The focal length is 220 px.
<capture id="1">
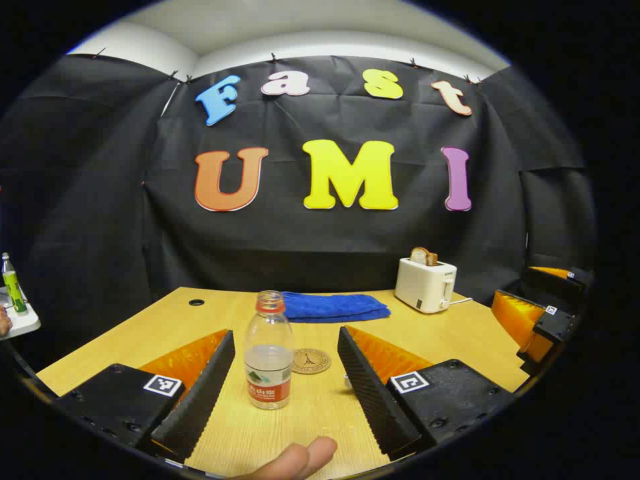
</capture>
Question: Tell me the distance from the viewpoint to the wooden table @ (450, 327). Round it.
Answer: About 0.47 m.

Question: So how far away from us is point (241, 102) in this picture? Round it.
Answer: About 0.70 m.

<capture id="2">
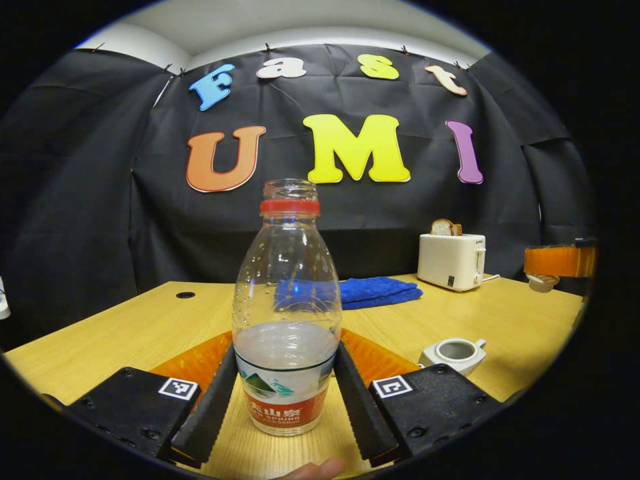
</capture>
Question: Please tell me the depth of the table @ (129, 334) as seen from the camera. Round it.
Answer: About 0.21 m.

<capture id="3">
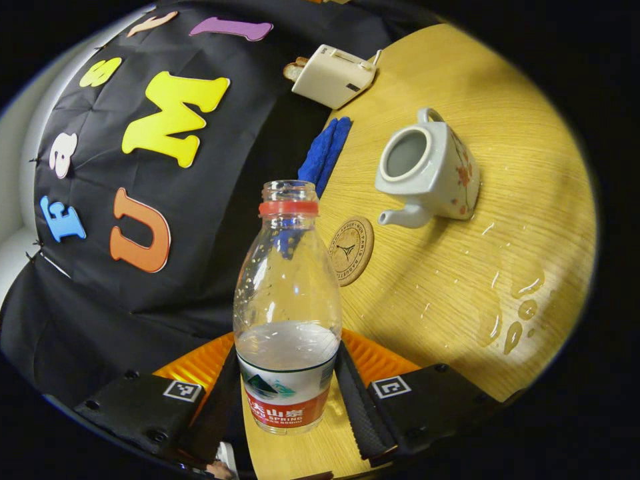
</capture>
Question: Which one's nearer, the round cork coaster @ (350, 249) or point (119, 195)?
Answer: The round cork coaster @ (350, 249).

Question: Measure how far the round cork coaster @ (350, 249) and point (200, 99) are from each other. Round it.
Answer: About 0.64 m.

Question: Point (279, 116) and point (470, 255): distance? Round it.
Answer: About 0.62 m.

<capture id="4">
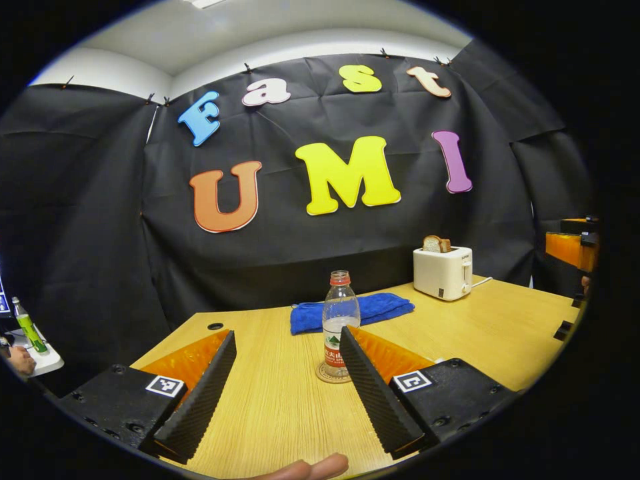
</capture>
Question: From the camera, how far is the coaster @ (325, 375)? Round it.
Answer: About 0.30 m.

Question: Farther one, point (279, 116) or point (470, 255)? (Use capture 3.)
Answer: Point (279, 116).

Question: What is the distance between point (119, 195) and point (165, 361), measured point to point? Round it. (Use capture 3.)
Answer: About 0.72 m.

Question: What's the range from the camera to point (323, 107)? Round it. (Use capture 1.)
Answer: About 0.72 m.

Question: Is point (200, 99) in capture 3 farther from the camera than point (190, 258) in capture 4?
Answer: Nope.

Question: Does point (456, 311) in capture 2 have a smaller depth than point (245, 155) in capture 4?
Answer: Yep.

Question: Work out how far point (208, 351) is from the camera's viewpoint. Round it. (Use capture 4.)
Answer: About 0.10 m.

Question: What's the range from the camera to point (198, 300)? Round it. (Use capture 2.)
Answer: About 0.43 m.

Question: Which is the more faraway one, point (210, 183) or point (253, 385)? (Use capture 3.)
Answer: Point (210, 183).

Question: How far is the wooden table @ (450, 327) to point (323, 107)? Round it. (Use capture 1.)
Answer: About 0.97 m.

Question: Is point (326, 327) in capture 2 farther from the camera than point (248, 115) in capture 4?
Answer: Nope.

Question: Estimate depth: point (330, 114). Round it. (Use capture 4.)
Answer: About 0.74 m.

